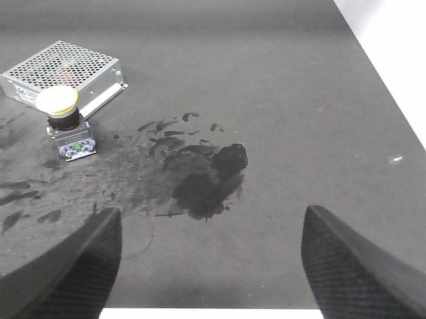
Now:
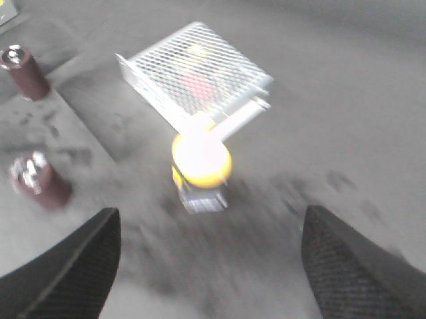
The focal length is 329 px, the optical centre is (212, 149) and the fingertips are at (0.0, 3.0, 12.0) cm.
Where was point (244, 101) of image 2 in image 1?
[106, 82]
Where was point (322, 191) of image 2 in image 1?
[179, 125]
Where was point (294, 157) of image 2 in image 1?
[155, 111]
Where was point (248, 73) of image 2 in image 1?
[104, 61]
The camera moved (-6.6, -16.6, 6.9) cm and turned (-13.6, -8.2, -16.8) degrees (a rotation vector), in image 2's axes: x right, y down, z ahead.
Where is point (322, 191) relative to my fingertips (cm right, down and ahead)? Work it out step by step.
Same point in image 1: (179, 125)
Lens distortion: small
Corrected for the turn = (179, 125) rotated by (13.6, 8.2, 16.8) degrees = (246, 43)
Shift in y = 43 - 191 = -148 px
Pixels from centre = 43 - 149 = -106 px
Depth = (focal length * move down - pixels from centre * move ahead) / shift = (329 * (-16.6) - (-106) * 6.9) / (-148) = (-5461.4 - (-731.4)) / (-148) = -4730 / (-148) = 32.0 cm
Right of the camera = (x - centre x) * depth / focal length = (322 - 212) * 32.0 / 329 = 10.7 cm
Down from the camera = (y - centre y) * depth / focal length = (191 - 149) * 32.0 / 329 = 4.1 cm
Offset = (right, down, depth) - fingertips = (10.7, 4.1, 32.0) - (0.0, 3.0, 12.0) = (10.7, 1.1, 20.0) cm
Is that point where the fingertips would close? no
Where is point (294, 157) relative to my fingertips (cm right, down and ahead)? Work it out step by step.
Same point in image 1: (155, 111)
Lens distortion: small
Corrected for the turn = (155, 111) rotated by (13.6, 8.2, 16.8) degrees = (226, 21)
Shift in y = 21 - 157 = -136 px
Pixels from centre = 21 - 149 = -128 px
Depth = (focal length * move down - pixels from centre * move ahead) / shift = (329 * (-16.6) - (-128) * 6.9) / (-136) = (-5461.4 - (-883.2)) / (-136) = -4578.2 / (-136) = 33.7 cm
Right of the camera = (x - centre x) * depth / focal length = (294 - 212) * 33.7 / 329 = 8.4 cm
Down from the camera = (y - centre y) * depth / focal length = (157 - 149) * 33.7 / 329 = 0.8 cm
Offset = (right, down, depth) - fingertips = (8.4, 0.8, 33.7) - (0.0, 3.0, 12.0) = (8.4, -2.2, 21.7) cm
Is that point where the fingertips would close? no
